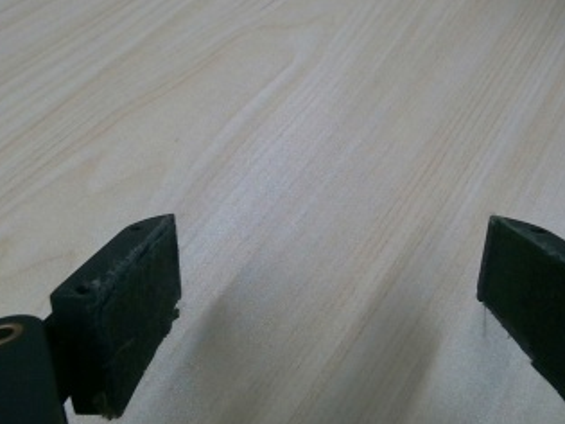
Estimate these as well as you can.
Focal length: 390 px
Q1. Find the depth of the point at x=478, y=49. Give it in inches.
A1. 6.6 inches

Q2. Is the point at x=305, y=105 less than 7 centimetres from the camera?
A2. no

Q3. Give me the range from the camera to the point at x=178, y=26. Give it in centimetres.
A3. 17.3 centimetres

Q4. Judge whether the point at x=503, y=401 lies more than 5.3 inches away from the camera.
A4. no

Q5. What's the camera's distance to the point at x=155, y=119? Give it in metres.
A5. 0.150 metres

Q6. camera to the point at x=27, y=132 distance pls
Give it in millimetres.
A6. 148 millimetres

